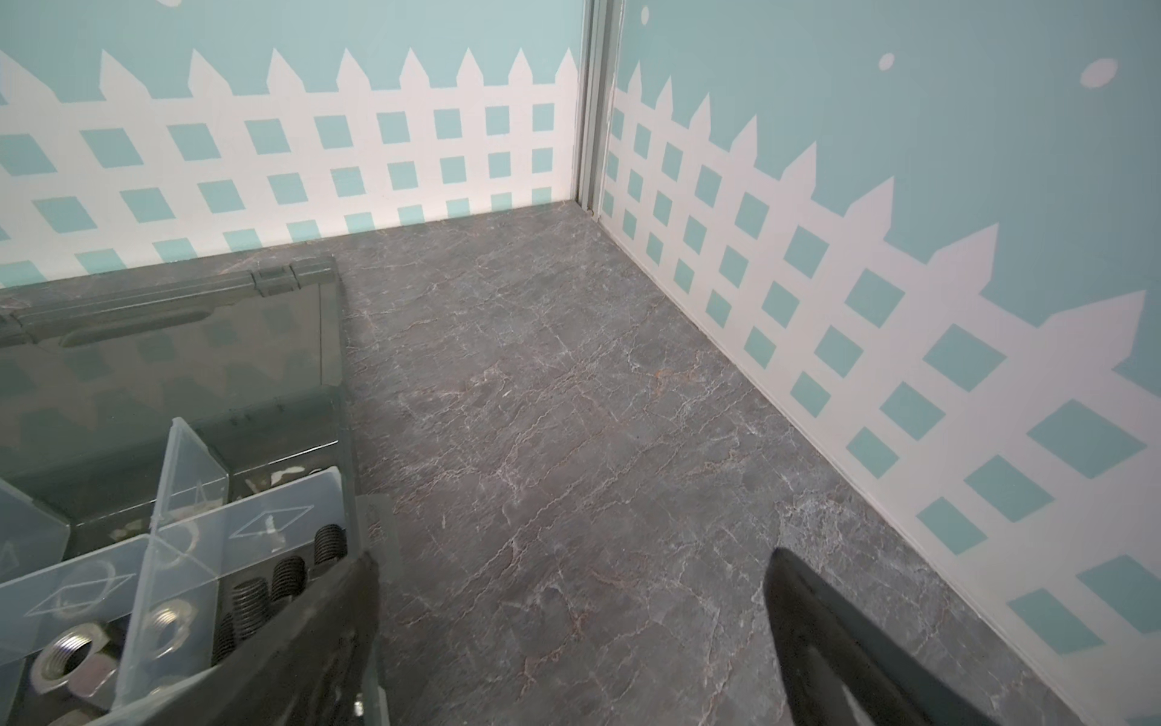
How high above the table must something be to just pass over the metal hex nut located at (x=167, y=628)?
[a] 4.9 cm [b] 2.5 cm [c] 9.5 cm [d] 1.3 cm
a
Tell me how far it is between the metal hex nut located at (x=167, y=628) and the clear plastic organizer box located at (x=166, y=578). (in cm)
1.8 cm
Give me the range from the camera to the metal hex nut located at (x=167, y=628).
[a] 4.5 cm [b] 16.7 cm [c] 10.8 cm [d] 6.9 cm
b
